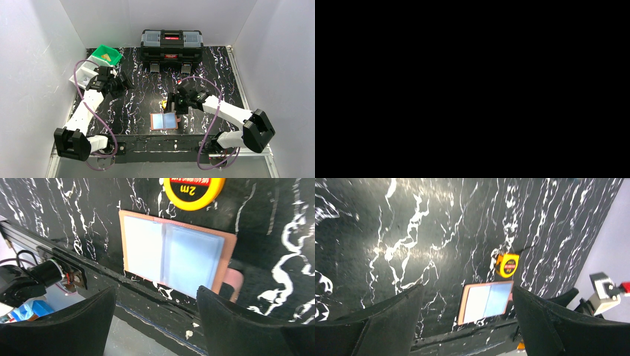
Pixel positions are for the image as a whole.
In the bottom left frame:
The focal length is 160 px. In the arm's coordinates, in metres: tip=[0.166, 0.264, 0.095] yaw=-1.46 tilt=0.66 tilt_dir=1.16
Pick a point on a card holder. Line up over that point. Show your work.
Card holder: at (175, 258)
Where the gripper would land: (188, 257)
Gap right in the image ~ -0.019 m
Gap up in the image ~ -0.007 m
Image right, in the arm's axes = (cos(yaw), sin(yaw)) = (cos(-1.46), sin(-1.46)) = (0.111, -0.994)
Image up, in the arm's axes = (-sin(yaw), cos(yaw)) = (0.994, 0.111)
Move = gap right * image right + gap up * image up = -0.019 * (0.111, -0.994) + (-0.007) * (0.994, 0.111) = (-0.009, 0.018) m
Goal = tip + move = (0.166, 0.264) + (-0.009, 0.018) = (0.157, 0.282) m
Distance to move = sqrt((-0.009)**2 + 0.018**2) = 0.02012 m
Lined up before the move (within 0.02 m)? 0.02012 >= 0.02, so no
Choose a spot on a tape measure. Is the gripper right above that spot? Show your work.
Tape measure: at (193, 190)
Where the gripper would land: (188, 257)
Gap right in the image ~ 0.003 m
Gap up in the image ~ 0.077 m
Image right, in the arm's axes = (cos(yaw), sin(yaw)) = (cos(-1.46), sin(-1.46)) = (0.111, -0.994)
Image up, in the arm's axes = (-sin(yaw), cos(yaw)) = (0.994, 0.111)
Move = gap right * image right + gap up * image up = 0.003 * (0.111, -0.994) + 0.077 * (0.994, 0.111) = (0.077, 0.006) m
Goal = tip + move = (0.166, 0.264) + (0.077, 0.006) = (0.243, 0.270) m
Distance to move = sqrt(0.077**2 + 0.006**2) = 0.077 m
Lined up (within 0.02 m)? 0.077 >= 0.02, so no
